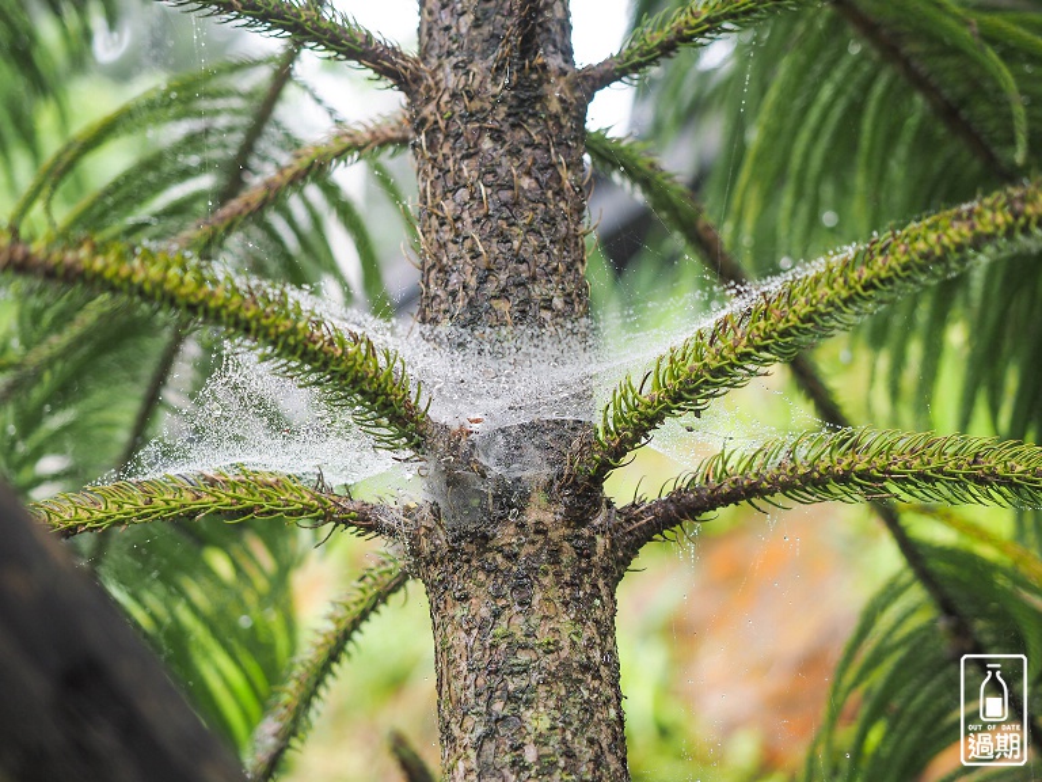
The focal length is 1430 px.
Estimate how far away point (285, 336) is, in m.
0.520
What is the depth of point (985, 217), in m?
0.525
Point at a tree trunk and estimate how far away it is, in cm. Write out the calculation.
Location: (524, 638)
Edge pixels: (489, 483), (546, 777)
Size in pixels = √((546 - 489)² + (777 - 483)²) = 299 px
Real size ≈ 11.9 cm
Distance = focal length × real size / size in pixels = 1430 × 11.9 / 299 = 56.9 cm
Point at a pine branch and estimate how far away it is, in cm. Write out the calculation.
Location: (799, 365)
Edge pixels: (600, 133), (982, 646)
Size in pixels = √((982 - 600)² + (646 - 133)²) = 640 px
Real size ≈ 35.1 cm
Distance = focal length × real size / size in pixels = 1430 × 35.1 / 640 = 78.4 cm
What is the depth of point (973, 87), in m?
0.822
